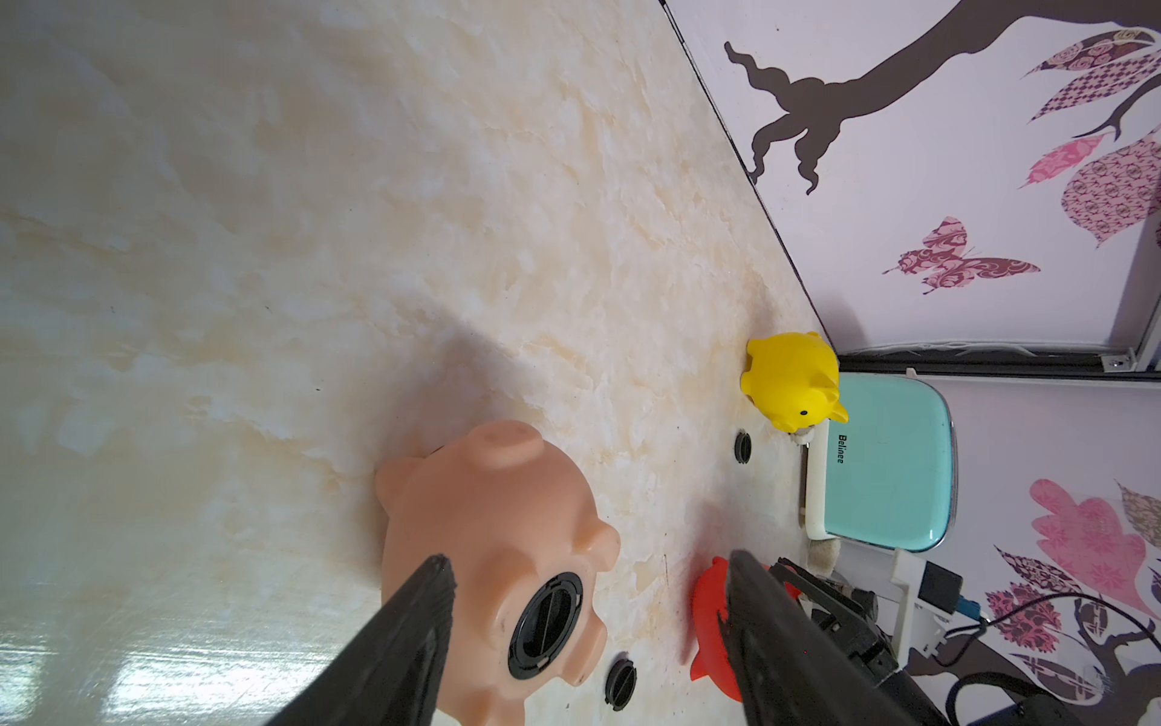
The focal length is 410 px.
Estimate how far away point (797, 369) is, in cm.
48.5
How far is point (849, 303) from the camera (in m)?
0.802
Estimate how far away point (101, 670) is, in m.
0.151
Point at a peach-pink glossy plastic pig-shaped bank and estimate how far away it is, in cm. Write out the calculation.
Location: (493, 503)
Edges: (440, 448), (556, 676)
Apparent size = √((556 - 440)² + (676 - 448)²) = 256 px
Actual size ≈ 11.3 cm
Depth = focal length · actual size / apparent size = 410 · 11.3 / 256 = 18.1 cm
